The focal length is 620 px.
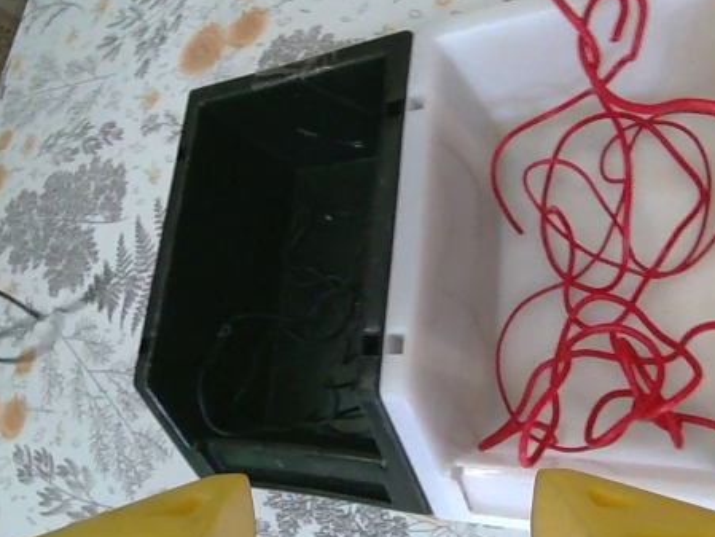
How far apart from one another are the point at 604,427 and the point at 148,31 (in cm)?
43.2

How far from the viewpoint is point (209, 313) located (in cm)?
29.0

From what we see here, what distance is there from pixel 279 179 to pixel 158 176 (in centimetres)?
12.6

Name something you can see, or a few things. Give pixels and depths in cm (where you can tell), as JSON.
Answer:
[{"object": "bright red cable", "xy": [634, 395]}, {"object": "white plastic bin", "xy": [464, 91], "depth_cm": 24.7}, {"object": "black plastic bin", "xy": [277, 153], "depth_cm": 33.1}]

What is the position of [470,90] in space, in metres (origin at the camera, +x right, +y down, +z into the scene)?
(0.046, -0.073, 0.251)

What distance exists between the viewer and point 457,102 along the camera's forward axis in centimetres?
24.2

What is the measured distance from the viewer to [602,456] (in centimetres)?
23.1

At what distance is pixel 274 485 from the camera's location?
27.2 cm

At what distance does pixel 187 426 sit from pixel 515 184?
18.1 centimetres

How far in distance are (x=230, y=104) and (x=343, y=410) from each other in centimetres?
15.2

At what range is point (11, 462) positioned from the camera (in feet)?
1.387

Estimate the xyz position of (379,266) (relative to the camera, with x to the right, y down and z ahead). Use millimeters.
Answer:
(8, -1, 215)

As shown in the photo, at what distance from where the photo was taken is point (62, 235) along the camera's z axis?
0.465 meters

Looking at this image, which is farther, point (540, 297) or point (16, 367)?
point (16, 367)

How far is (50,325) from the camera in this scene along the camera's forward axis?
17.42 inches

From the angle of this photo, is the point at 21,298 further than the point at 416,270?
Yes

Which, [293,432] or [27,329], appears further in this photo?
[27,329]

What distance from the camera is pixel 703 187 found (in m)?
0.233
